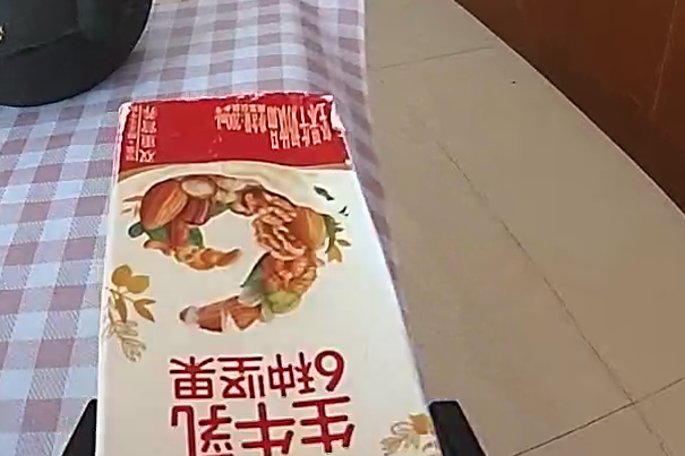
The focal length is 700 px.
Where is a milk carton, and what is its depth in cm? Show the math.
Location: (263, 352)
Edge pixels: (98, 362), (410, 343)
Size in pixels = √((410 − 98)² + (362 − 343)²) = 313 px
True size ≈ 4.8 cm
Distance from the camera = focal length × true size ÷ size in pixels = 700 × 4.8 ÷ 313 = 10.7 cm
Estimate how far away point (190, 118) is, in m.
0.141
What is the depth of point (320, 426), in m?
0.097
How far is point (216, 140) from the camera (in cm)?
13.7
